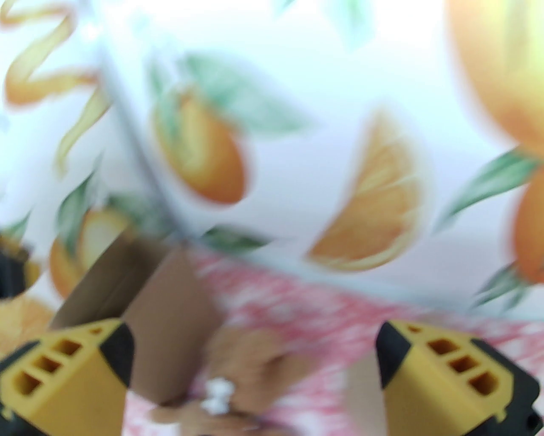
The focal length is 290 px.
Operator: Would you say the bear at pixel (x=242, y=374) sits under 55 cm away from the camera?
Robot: yes
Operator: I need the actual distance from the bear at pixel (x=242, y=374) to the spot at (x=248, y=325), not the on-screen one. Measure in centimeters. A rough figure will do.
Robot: ~19 cm
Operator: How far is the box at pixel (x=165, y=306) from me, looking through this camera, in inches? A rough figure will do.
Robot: ~14 in
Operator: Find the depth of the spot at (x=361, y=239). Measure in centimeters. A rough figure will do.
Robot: ~45 cm
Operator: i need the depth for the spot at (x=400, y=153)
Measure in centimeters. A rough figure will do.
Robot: ~33 cm
